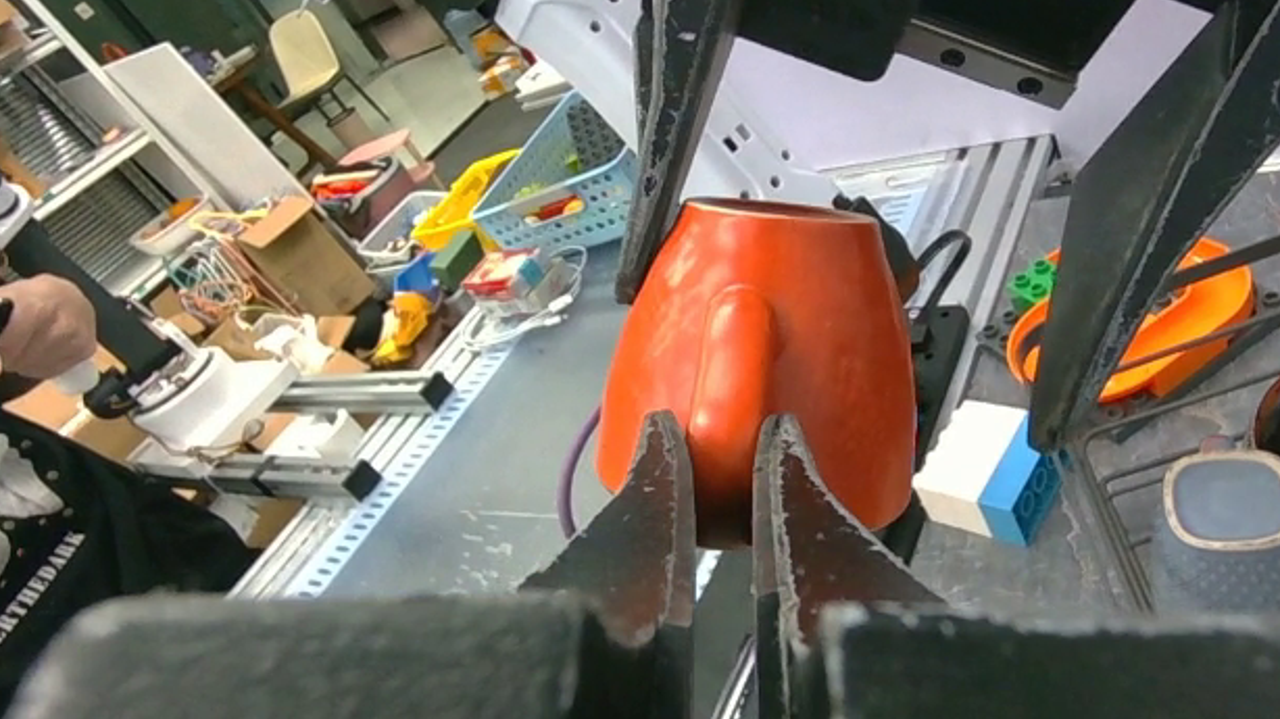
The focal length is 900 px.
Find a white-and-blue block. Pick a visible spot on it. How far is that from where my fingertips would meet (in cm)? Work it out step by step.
Where the fingertips would meet: at (730, 427), depth ≈ 15.0 cm
White-and-blue block: at (987, 480), depth ≈ 46.2 cm
Ahead = object depth - fingertip depth = 46.2 - 15.0 = 31.2 cm
Right of the fingertips ≈ 12.9 cm
Down from the fingertips ≈ 6.2 cm
Distance = √(ahead² + right² + down²) = √(31.2² + 12.9² + 6.2²) = 34.3 cm
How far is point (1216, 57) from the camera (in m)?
0.16
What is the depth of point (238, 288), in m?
2.61
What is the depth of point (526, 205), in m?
0.92
